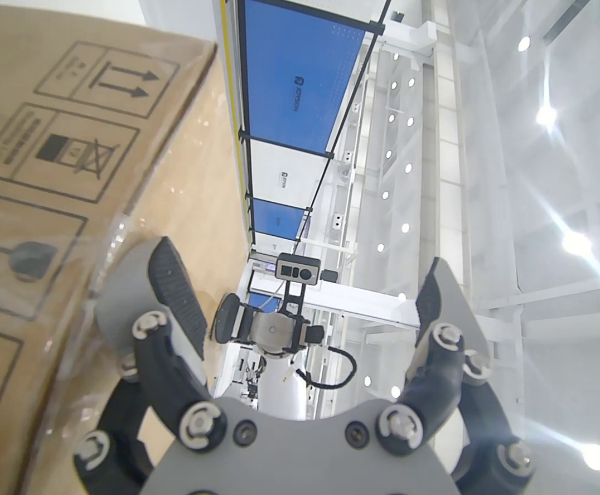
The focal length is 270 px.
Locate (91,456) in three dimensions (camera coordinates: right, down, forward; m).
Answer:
(-0.054, 0.054, 0.065)

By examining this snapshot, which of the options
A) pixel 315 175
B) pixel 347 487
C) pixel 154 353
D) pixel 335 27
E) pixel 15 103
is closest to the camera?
pixel 347 487

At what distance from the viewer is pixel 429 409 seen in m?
0.06

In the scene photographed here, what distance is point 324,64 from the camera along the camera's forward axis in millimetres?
2140

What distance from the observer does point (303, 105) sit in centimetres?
252.9

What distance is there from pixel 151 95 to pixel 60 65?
0.141 ft

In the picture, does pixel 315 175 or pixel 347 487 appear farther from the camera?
pixel 315 175

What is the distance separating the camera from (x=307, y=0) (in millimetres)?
1752

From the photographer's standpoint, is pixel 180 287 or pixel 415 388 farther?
pixel 180 287

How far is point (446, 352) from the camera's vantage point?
0.248ft

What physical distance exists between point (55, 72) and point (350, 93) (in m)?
2.63

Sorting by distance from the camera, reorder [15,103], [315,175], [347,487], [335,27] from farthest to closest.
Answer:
1. [315,175]
2. [335,27]
3. [15,103]
4. [347,487]

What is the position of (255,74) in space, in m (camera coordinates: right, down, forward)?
(-0.398, -1.546, 2.338)

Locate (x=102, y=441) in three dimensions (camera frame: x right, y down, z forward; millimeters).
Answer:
(-53, 52, 67)

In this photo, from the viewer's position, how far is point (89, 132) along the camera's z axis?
0.10 metres

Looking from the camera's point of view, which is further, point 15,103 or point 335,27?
point 335,27

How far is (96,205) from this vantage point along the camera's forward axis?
0.09 metres

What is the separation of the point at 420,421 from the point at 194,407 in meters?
0.05

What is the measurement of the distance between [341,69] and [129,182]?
8.354 ft

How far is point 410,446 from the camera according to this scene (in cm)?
5.5

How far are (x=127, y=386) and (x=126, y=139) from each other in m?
0.09

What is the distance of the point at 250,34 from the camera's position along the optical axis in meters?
2.04

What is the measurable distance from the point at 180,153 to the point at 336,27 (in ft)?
7.77
